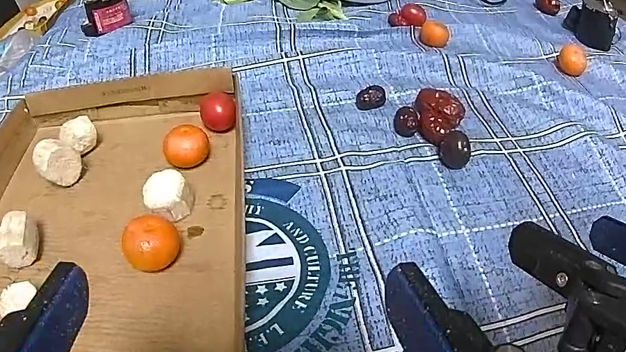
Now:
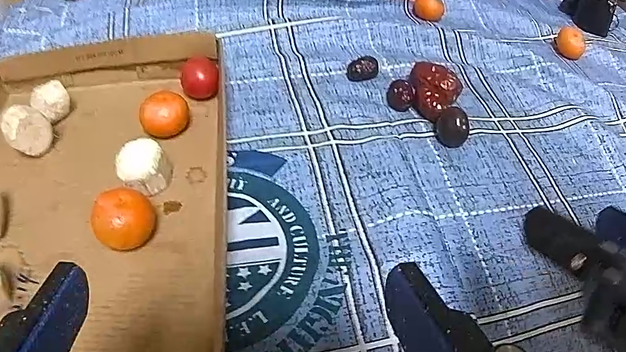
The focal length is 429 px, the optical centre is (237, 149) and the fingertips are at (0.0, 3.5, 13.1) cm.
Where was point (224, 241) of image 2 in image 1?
[243, 262]
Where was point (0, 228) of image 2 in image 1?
[36, 252]
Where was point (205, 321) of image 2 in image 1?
[226, 334]
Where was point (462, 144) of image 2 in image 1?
[465, 166]
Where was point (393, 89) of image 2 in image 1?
[399, 116]
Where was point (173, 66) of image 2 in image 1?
[193, 100]
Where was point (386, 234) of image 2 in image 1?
[392, 252]
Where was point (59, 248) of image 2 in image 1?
[91, 270]
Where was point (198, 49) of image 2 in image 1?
[216, 83]
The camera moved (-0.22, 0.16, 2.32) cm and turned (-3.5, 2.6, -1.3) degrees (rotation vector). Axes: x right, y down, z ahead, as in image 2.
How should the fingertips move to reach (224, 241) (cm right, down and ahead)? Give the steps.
In image 1: (243, 262)
Lens distortion: small
With the camera's turn undone = (243, 262) rotated by (3.5, -2.6, 1.3) degrees = (221, 234)
Shift in y = 234 - 241 = -7 px, too small to triangulate
Depth by eye ≈ 19.2 cm
Right of the camera = (x - centre x) × depth / focal length = (224 - 237) × 19.2 / 429 = -0.6 cm
Down from the camera = (y - centre y) × depth / focal length = (241 - 149) × 19.2 / 429 = 4.1 cm
Offset = (right, down, depth) - fingertips = (-0.6, 4.1, 19.2) - (0.0, 3.5, 13.1) = (-0.6, 0.6, 6.1) cm
Between the fingers? no
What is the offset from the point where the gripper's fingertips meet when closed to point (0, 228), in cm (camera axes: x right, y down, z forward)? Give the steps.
In image 1: (36, 252)
Lens distortion: too large to triangulate
Depth by eye ≈ 22.7 cm
Right of the camera ≈ -14.3 cm
Down from the camera ≈ 4.8 cm
Offset = (right, down, depth) - fingertips = (-14.3, 4.8, 22.7) - (0.0, 3.5, 13.1) = (-14.3, 1.3, 9.6) cm
Between the fingers? no
